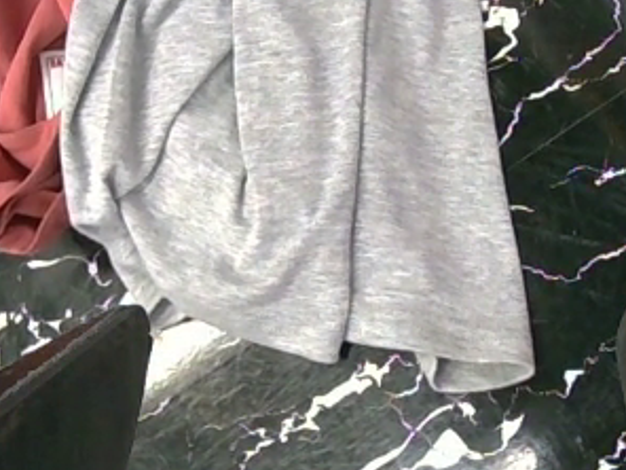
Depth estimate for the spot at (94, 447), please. 12.6 centimetres.
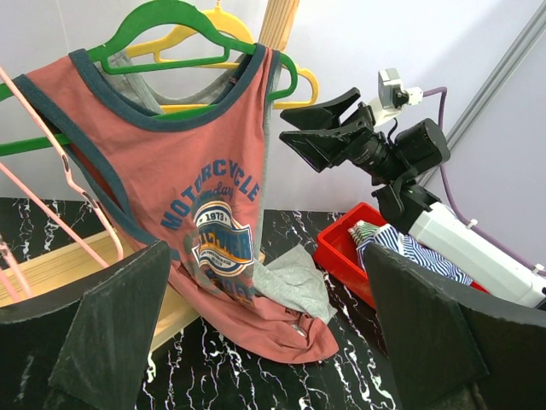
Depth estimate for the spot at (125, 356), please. 10.2 centimetres.
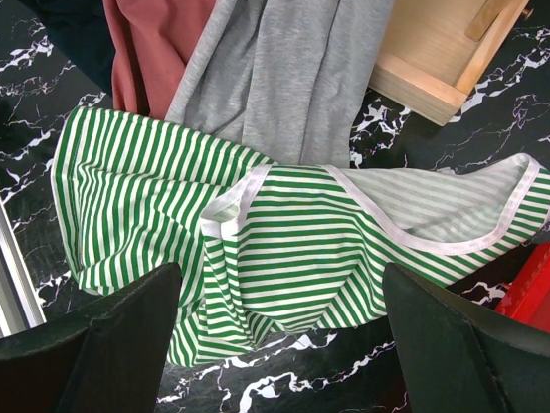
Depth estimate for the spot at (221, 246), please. 32.8 centimetres.
